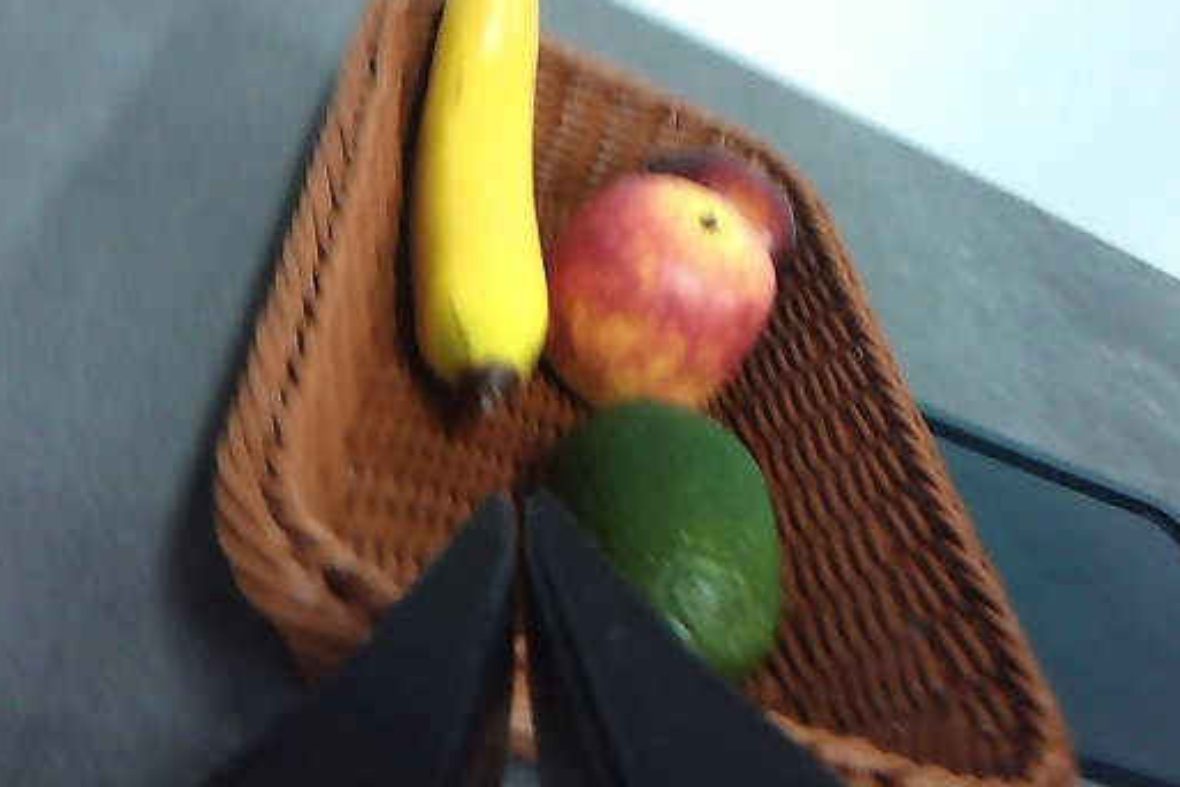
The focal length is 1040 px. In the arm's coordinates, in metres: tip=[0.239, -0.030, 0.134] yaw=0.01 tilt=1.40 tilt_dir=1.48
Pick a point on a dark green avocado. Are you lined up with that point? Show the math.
Dark green avocado: at (682, 530)
Where the gripper would land, going straight down: below the image
Gap right in the image ≈ 0.067 m
Gap up in the image ≈ 0.075 m
Image right, in the arm's axes = (cos(yaw), sin(yaw)) = (cos(0.01), sin(0.01)) = (1.000, 0.010)
Image up, in the arm's axes = (-sin(yaw), cos(yaw)) = (-0.010, 1.000)
Move = gap right × image right + gap up × image up = 0.067 × (1.000, 0.010) + 0.075 × (-0.010, 1.000) = (0.066, 0.076) m
New position = tip + move = (0.239, -0.030) + (0.066, 0.076) = (0.305, 0.046) m
Distance to move = √(0.066² + 0.076²) = 0.101 m
Lined up (within 0.02 m)? 0.101 ≥ 0.02, so no
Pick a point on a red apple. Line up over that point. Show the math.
Red apple: at (659, 288)
Where the gripper would land, going straight down: below the image
Gap right in the image ≈ 0.068 m
Gap up in the image ≈ 0.162 m
Image right, in the arm's axes = (cos(yaw), sin(yaw)) = (cos(0.01), sin(0.01)) = (1.000, 0.010)
Image up, in the arm's axes = (-sin(yaw), cos(yaw)) = (-0.010, 1.000)
Move = gap right × image right + gap up × image up = 0.068 × (1.000, 0.010) + 0.162 × (-0.010, 1.000) = (0.066, 0.163) m
New position = tip + move = (0.239, -0.030) + (0.066, 0.163) = (0.305, 0.133) m
Distance to move = √(0.066² + 0.163²) = 0.176 m
Lined up before the move (within 0.02 m)? 0.176 ≥ 0.02, so no
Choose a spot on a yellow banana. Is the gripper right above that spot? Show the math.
Yellow banana: at (477, 159)
Where the gripper would land, going straight down: below the image
Gap right in the image ≈ 0.011 m
Gap up in the image ≈ 0.202 m
Image right, in the arm's axes = (cos(yaw), sin(yaw)) = (cos(0.01), sin(0.01)) = (1.000, 0.010)
Image up, in the arm's axes = (-sin(yaw), cos(yaw)) = (-0.010, 1.000)
Move = gap right × image right + gap up × image up = 0.011 × (1.000, 0.010) + 0.202 × (-0.010, 1.000) = (0.009, 0.202) m
New position = tip + move = (0.239, -0.030) + (0.009, 0.202) = (0.248, 0.172) m
Distance to move = √(0.009² + 0.202²) = 0.202 m
Lined up (within 0.02 m)? 0.202 ≥ 0.02, so no
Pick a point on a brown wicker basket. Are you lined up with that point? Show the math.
Brown wicker basket: at (346, 482)
Where the gripper would land, going straight down: below the image
Gap right in the image ≈ 0.003 m
Gap up in the image ≈ 0.104 m
Image right, in the arm's axes = (cos(yaw), sin(yaw)) = (cos(0.01), sin(0.01)) = (1.000, 0.010)
Image up, in the arm's axes = (-sin(yaw), cos(yaw)) = (-0.010, 1.000)
Move = gap right × image right + gap up × image up = 0.003 × (1.000, 0.010) + 0.104 × (-0.010, 1.000) = (0.002, 0.104) m
New position = tip + move = (0.239, -0.030) + (0.002, 0.104) = (0.241, 0.074) m
Distance to move = √(0.002² + 0.104²) = 0.104 m
Lined up (within 0.02 m)? 0.104 ≥ 0.02, so no
